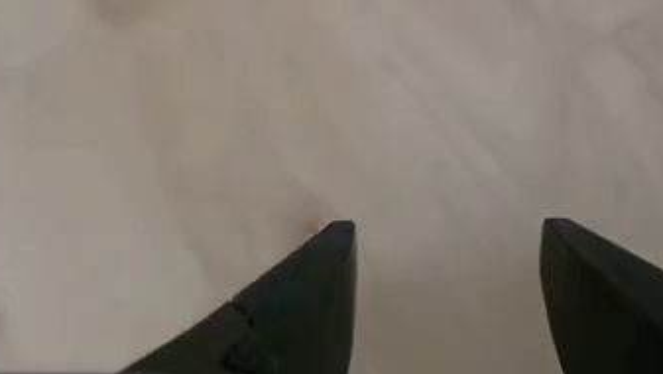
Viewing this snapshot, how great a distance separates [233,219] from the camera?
0.471 ft

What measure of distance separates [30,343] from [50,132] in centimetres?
4.8

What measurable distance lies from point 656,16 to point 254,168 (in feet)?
0.309

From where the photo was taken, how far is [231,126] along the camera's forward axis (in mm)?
148

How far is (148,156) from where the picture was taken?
151 mm

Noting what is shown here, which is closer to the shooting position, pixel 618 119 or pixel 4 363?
pixel 618 119

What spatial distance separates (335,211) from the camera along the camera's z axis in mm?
139

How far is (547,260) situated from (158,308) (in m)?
0.085

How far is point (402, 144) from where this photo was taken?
138mm

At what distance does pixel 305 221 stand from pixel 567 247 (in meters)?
0.063

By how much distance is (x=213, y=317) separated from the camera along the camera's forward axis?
0.073 metres

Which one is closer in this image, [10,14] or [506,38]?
[506,38]

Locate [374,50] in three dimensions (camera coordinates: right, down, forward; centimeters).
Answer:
(1.0, -3.1, 14.3)

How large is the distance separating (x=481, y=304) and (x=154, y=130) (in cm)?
8.3

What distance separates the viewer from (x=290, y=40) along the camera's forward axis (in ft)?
0.486

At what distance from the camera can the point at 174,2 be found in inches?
6.18

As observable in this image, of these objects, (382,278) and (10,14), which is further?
(10,14)

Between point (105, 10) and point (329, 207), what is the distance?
7.7 cm

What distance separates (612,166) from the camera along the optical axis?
12.7cm

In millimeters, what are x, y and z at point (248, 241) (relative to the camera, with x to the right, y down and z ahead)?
(-18, 11, 142)

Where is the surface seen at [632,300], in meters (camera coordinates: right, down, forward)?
(0.035, 0.013, 0.073)
